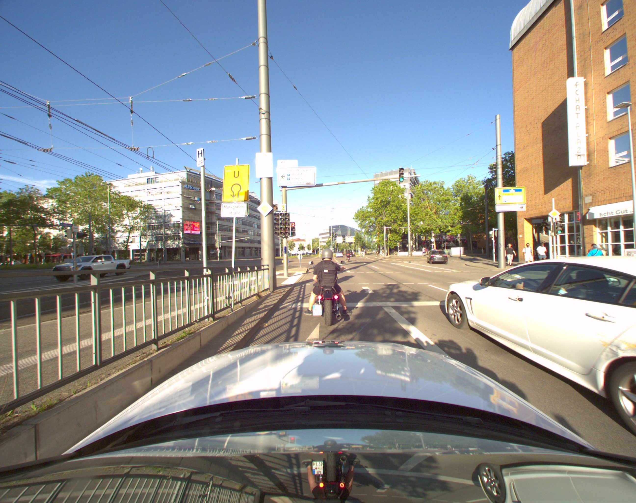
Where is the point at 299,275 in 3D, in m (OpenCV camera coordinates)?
(-1.44, 1.58, 14.93)

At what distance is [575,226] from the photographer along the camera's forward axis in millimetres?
16787

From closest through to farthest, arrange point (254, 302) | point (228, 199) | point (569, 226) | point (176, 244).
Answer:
point (228, 199), point (254, 302), point (569, 226), point (176, 244)

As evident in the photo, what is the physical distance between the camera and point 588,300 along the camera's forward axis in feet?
7.77

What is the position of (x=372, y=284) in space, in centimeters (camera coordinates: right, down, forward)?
(227, 155, 1090)

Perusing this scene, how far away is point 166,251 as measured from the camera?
219 feet

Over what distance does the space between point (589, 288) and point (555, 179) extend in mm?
21876

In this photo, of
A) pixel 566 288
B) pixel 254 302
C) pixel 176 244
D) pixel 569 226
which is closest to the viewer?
pixel 566 288

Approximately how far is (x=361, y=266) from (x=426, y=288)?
43.6 ft

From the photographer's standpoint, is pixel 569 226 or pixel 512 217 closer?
pixel 569 226

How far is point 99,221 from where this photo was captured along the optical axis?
5449 cm

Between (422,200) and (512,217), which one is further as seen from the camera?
(422,200)

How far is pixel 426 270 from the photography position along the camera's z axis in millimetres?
17599

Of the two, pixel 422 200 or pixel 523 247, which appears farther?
pixel 422 200

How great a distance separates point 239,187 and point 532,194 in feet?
80.8

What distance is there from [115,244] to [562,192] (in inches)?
3745

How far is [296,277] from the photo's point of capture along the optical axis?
13602 mm

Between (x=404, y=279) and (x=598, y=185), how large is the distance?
47.8ft

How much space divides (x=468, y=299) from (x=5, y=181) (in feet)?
102

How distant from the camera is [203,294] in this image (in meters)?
3.96

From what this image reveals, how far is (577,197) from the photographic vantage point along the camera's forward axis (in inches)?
648

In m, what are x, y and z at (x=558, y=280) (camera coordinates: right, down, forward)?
(2.85, 0.36, 2.87)

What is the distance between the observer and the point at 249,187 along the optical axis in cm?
554
